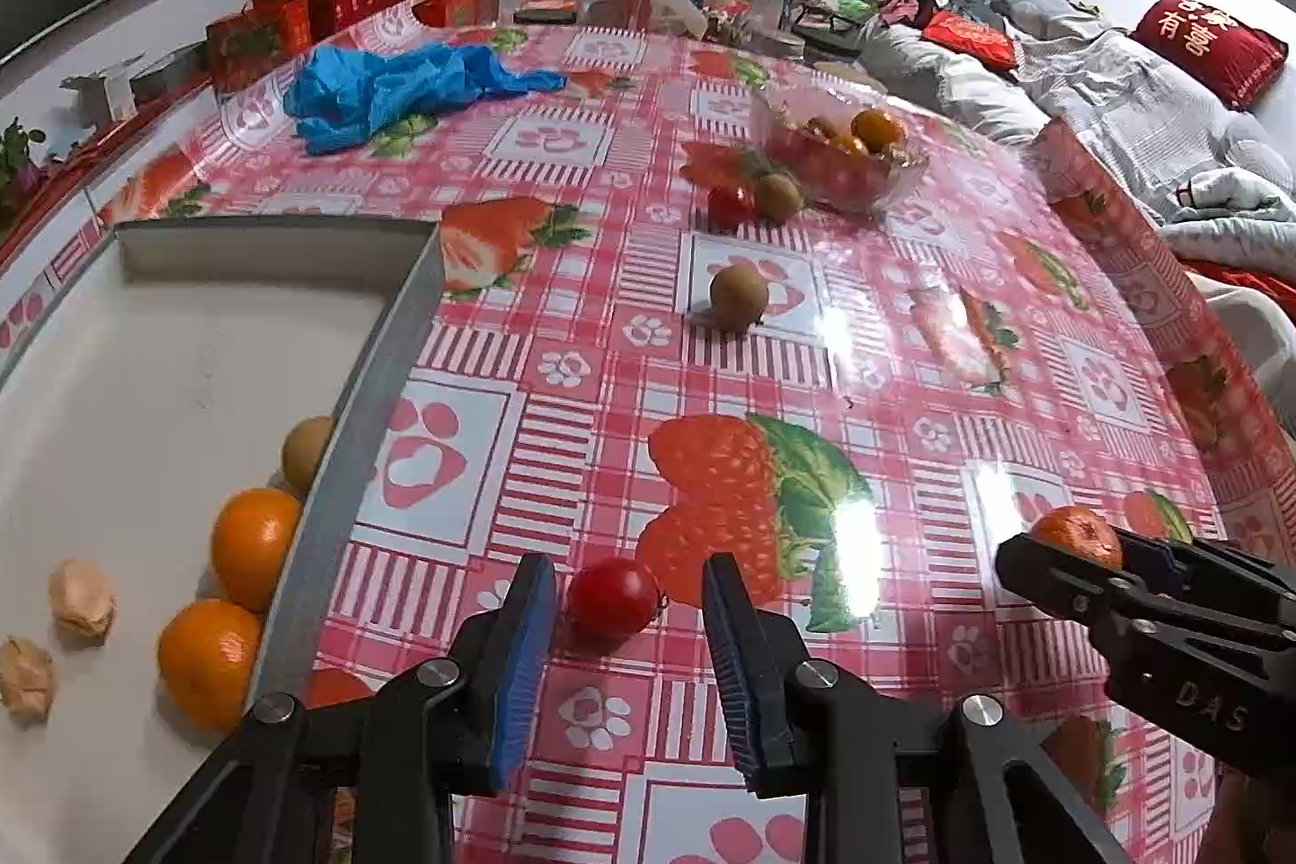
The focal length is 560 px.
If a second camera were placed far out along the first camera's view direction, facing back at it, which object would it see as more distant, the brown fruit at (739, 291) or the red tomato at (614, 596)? the red tomato
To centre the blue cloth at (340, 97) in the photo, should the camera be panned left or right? left
